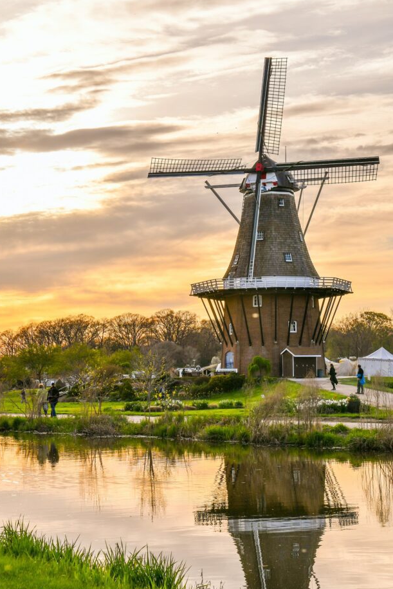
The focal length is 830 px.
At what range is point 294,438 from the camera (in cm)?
2361

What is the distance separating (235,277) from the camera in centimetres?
4648

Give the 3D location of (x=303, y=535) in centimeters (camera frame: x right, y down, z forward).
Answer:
(166, 372, 1286)

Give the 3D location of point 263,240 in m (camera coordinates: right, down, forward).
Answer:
(3.77, -3.03, 46.68)

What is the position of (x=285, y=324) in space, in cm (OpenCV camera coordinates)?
(499, 167, 4628)

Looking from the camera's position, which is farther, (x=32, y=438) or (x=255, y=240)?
(x=255, y=240)

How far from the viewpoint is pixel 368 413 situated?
27554 millimetres

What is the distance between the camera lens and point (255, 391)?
132 feet

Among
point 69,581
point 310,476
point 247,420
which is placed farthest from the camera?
point 247,420

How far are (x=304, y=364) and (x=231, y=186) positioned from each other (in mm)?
10916

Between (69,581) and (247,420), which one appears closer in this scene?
(69,581)

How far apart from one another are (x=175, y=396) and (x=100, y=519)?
2809 centimetres

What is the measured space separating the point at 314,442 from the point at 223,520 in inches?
384

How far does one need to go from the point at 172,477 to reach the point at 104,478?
1.53 metres

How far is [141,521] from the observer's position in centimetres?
1397

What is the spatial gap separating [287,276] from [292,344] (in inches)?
154

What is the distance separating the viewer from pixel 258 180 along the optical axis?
46303 millimetres

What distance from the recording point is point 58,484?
17885 mm

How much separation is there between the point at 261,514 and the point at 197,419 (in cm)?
1286

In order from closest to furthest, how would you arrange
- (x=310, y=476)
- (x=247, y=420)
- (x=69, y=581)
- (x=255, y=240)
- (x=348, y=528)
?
(x=69, y=581)
(x=348, y=528)
(x=310, y=476)
(x=247, y=420)
(x=255, y=240)

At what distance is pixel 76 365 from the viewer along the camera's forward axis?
5088cm

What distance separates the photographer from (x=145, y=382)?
37218mm

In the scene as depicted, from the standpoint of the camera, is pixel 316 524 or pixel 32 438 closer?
pixel 316 524
